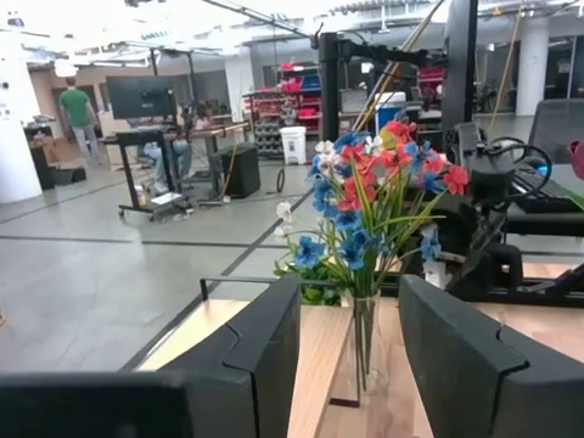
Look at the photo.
depth reading for point (184, 212):
15 feet
point (167, 235) compared to point (240, 170), nearer:
point (167, 235)
closest between point (481, 337) and point (236, 169):
point (481, 337)
real distance point (195, 197) to point (481, 337):
16 feet
lens-to-point (195, 197) distance:
15 feet
real distance point (80, 381) to point (240, 170):
15 feet
